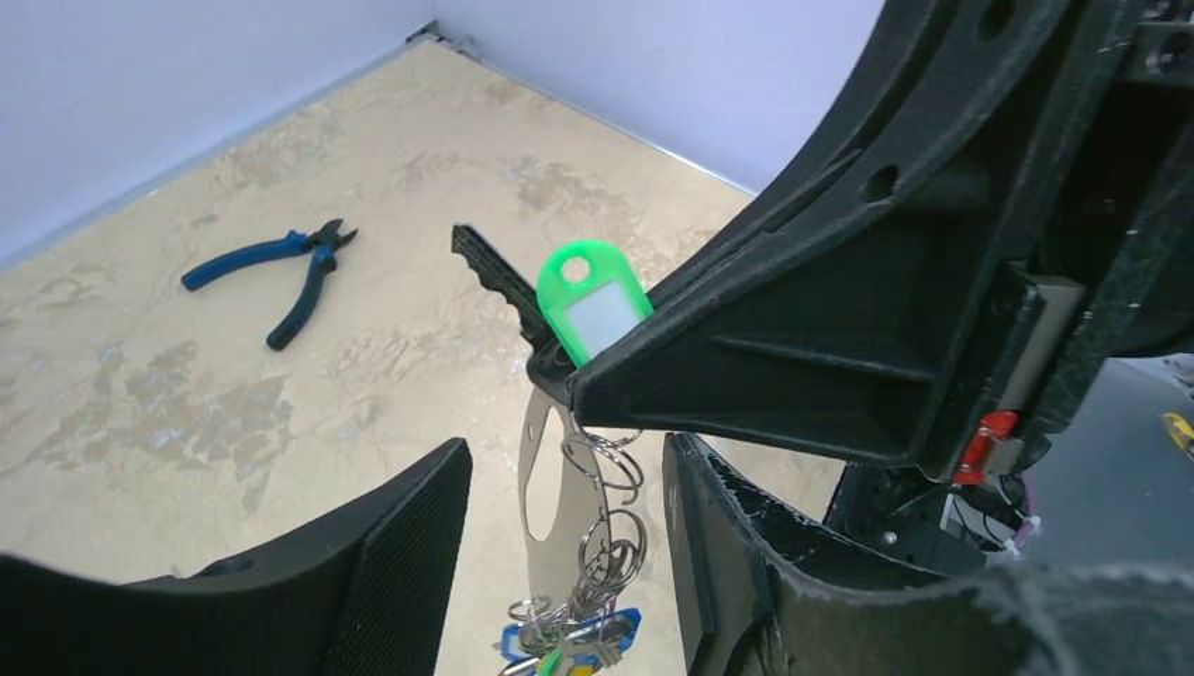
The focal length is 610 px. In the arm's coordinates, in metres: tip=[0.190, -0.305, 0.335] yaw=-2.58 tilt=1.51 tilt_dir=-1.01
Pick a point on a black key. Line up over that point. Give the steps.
Black key: at (493, 275)
Going straight down, the gripper lands at: (574, 440)
Gap right in the image ≈ -0.022 m
Gap up in the image ≈ 0.021 m
Image right, in the arm's axes = (cos(yaw), sin(yaw)) = (cos(-2.58), sin(-2.58)) = (-0.846, -0.533)
Image up, in the arm's axes = (-sin(yaw), cos(yaw)) = (0.533, -0.846)
Move = gap right * image right + gap up * image up = -0.022 * (-0.846, -0.533) + 0.021 * (0.533, -0.846) = (0.030, -0.006) m
Goal = tip + move = (0.190, -0.305) + (0.030, -0.006) = (0.220, -0.311) m
Distance to move = sqrt(0.030^2 + (-0.006)^2) = 0.031 m
Already lined up (within 0.02 m)? 0.031 >= 0.02, so no
